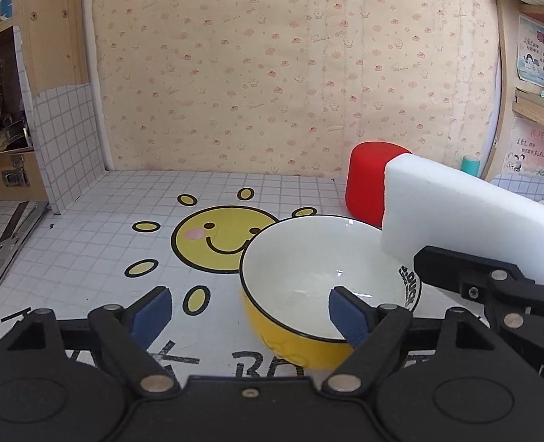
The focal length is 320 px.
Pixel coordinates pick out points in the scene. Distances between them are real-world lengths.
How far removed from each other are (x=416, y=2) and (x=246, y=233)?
0.359 metres

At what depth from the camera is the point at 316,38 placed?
1.127 ft

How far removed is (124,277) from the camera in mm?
262

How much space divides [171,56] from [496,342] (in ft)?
1.418

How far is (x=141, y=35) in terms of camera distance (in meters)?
0.343

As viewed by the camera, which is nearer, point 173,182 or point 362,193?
point 362,193

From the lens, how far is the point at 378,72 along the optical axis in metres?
0.362

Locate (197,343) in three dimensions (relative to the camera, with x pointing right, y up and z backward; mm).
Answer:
(-52, -88, -211)

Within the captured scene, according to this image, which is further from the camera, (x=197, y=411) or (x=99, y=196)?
(x=99, y=196)

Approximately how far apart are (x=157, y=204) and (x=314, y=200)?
0.195 metres

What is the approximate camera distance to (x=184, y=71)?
14.77 inches

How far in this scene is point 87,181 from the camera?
1.334ft

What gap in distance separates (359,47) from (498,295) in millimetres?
357

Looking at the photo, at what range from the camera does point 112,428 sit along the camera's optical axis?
0.043 meters

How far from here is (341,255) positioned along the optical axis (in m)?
0.233

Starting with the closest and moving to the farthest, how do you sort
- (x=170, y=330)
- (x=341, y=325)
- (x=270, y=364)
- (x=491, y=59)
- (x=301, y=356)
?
(x=341, y=325) → (x=301, y=356) → (x=270, y=364) → (x=170, y=330) → (x=491, y=59)

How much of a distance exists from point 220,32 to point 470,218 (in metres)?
0.358

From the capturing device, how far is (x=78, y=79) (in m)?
0.352

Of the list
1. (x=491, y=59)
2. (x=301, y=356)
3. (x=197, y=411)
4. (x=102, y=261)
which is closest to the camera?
(x=197, y=411)

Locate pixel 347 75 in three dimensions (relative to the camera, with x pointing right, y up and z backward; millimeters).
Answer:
(99, 185, -369)

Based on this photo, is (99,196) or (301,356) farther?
(99,196)

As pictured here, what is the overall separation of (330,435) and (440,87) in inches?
17.45

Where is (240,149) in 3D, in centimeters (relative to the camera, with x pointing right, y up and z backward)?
(-4.4, 10.1, -44.1)
